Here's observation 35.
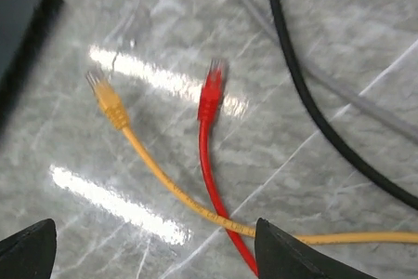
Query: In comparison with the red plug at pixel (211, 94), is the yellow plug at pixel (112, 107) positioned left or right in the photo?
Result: Left.
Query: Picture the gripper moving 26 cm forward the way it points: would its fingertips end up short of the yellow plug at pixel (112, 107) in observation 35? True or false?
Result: False.
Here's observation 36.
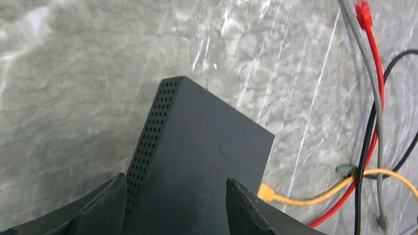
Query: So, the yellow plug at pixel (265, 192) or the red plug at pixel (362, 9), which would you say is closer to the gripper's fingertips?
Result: The yellow plug.
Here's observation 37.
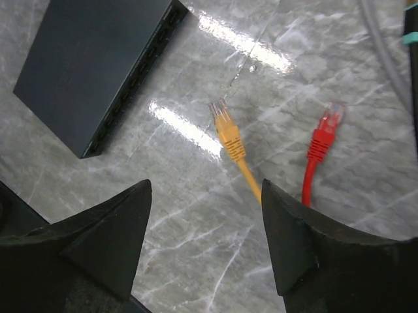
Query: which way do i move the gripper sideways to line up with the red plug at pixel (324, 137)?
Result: Right.
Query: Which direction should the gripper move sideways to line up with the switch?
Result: Left.
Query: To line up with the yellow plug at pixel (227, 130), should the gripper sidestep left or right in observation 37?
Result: Right.
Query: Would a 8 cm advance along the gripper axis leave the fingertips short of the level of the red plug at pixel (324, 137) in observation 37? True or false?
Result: False.
